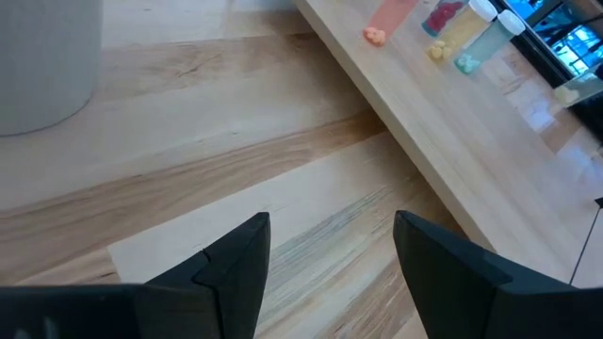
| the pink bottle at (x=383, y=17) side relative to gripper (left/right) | right |
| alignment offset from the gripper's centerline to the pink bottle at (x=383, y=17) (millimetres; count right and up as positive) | 58, 92 |
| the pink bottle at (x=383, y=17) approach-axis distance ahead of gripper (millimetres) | 198 |
